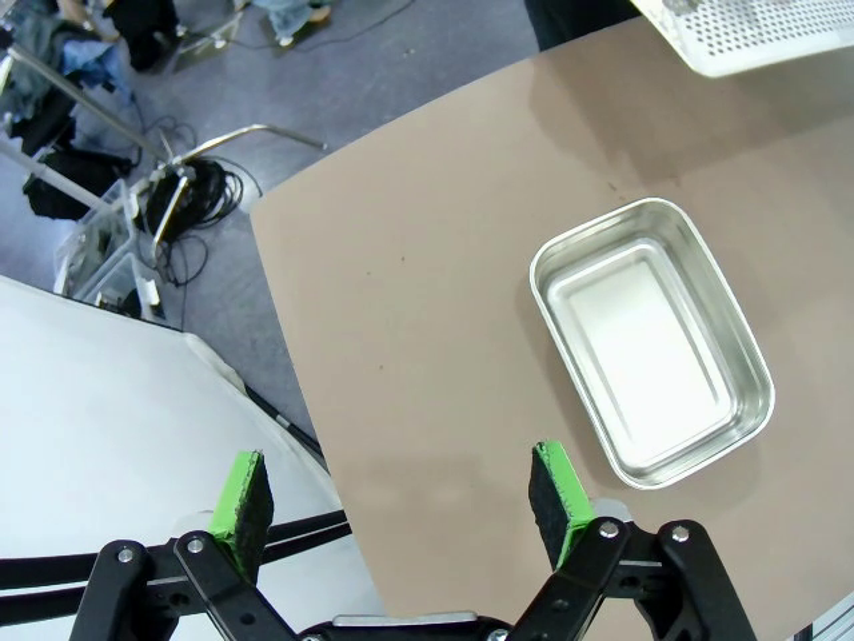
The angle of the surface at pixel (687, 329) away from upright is 88 degrees.
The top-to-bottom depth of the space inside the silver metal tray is 0.05 meters.
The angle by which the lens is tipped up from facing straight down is 20 degrees.
